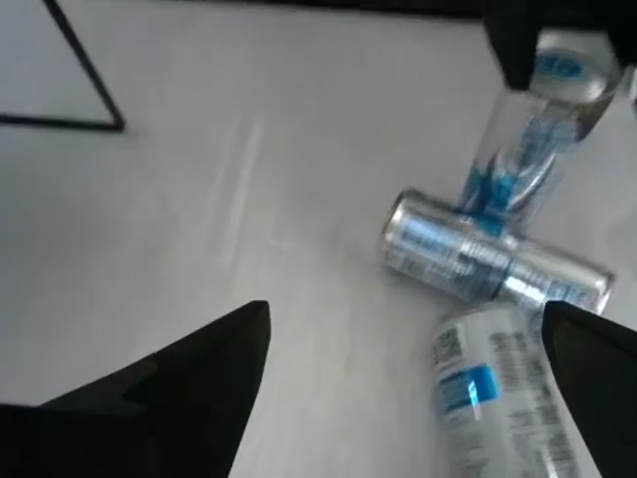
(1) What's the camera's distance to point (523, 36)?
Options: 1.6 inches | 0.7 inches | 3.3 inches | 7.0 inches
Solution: 7.0 inches
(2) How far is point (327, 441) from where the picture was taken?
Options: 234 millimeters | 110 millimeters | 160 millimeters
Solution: 234 millimeters
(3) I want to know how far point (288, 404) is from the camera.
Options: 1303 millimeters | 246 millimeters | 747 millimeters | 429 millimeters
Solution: 246 millimeters
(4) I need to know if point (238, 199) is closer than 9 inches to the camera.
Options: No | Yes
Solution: No
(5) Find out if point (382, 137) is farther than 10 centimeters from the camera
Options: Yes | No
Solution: Yes
